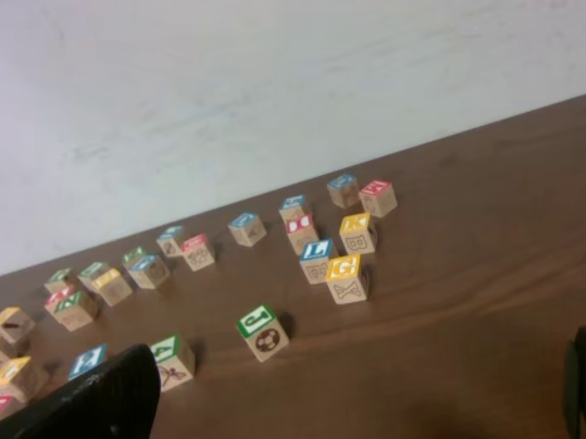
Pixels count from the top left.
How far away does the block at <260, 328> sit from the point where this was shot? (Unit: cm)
32.8

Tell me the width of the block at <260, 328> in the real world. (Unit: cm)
2.8

